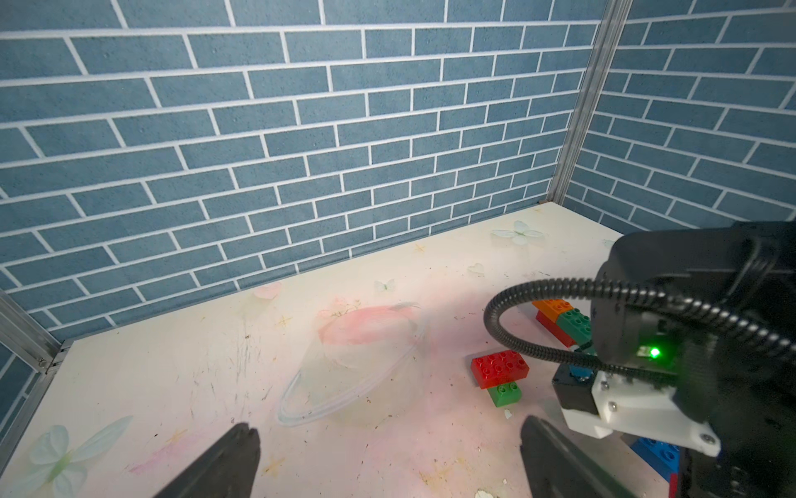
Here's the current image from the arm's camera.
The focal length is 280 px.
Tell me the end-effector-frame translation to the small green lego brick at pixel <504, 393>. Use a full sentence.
The TCP reaches the small green lego brick at pixel <504, 393> after a tool-frame translation of 14 centimetres to the right, 20 centimetres down and 18 centimetres forward.

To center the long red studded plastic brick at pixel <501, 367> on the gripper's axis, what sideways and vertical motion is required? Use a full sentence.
The in-plane displacement from the gripper axis to the long red studded plastic brick at pixel <501, 367> amounts to 14 centimetres to the right and 18 centimetres down.

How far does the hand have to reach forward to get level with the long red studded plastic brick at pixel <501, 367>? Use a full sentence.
The long red studded plastic brick at pixel <501, 367> lies ahead of the gripper tips, along the gripper axis, by 20 centimetres.

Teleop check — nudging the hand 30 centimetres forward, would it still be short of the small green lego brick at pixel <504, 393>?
Nope

